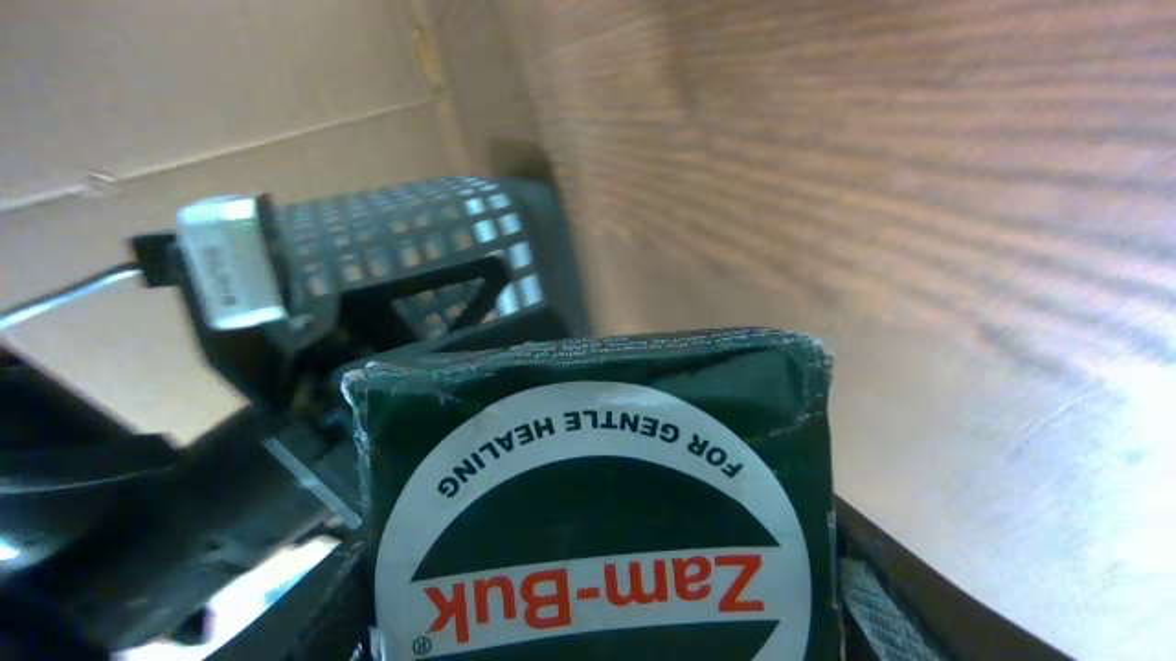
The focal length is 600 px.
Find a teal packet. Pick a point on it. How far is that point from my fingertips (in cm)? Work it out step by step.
Where the fingertips would meet: pixel (581, 547), depth ≈ 9.5 cm
Teal packet: pixel (598, 470), depth ≈ 6.9 cm
Ahead = object depth − fingertip depth = 6.9 − 9.5 = -2.6 cm
Right of the fingertips ≈ 0.2 cm
Down from the fingertips ≈ -1.8 cm
Total distance = √(ahead² + right² + down²) = √((-2.6)² + 0.2² + (-1.8)²) = 3.2 cm
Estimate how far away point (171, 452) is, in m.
0.23
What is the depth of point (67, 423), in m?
0.21
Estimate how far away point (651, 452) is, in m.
0.07
